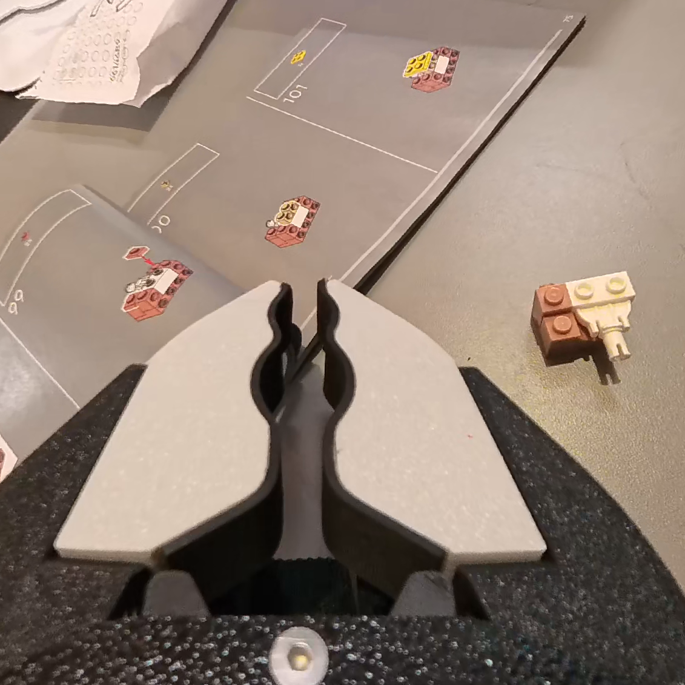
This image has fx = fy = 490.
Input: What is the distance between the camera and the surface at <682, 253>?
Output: around 16 cm
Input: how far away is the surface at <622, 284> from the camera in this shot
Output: around 14 cm
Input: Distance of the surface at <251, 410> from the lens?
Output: around 8 cm
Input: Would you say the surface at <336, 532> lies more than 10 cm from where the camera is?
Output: no
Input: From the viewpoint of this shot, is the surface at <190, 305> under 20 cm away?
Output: yes
